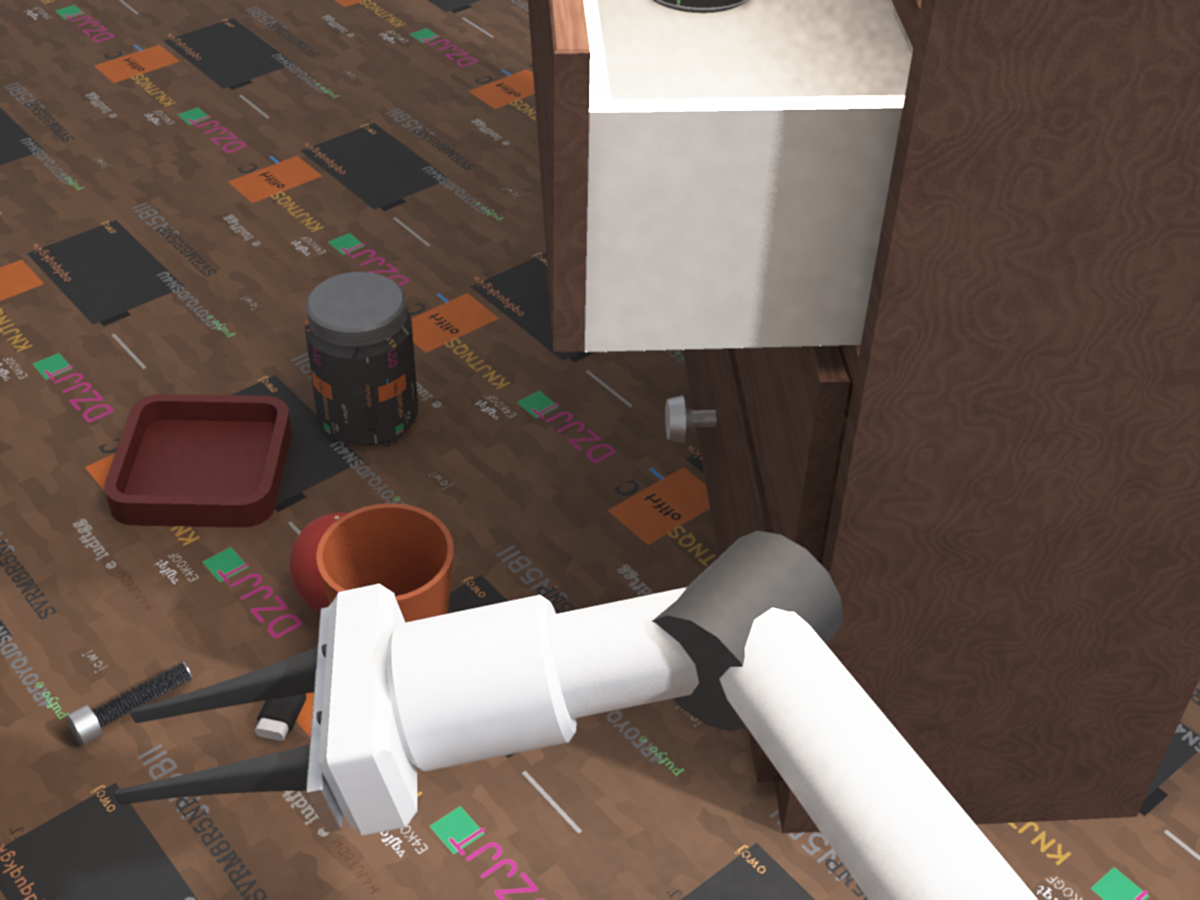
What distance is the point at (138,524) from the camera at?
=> 92.9 centimeters
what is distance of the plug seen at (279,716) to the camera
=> 81.1 centimeters
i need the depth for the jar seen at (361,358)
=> 93.1 centimeters
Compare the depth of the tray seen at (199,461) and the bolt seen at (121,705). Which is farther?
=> The tray
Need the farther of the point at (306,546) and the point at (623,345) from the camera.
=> The point at (306,546)
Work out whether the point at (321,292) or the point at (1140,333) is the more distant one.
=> The point at (321,292)
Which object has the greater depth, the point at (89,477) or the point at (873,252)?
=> The point at (89,477)
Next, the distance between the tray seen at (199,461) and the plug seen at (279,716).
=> 22.3 centimeters
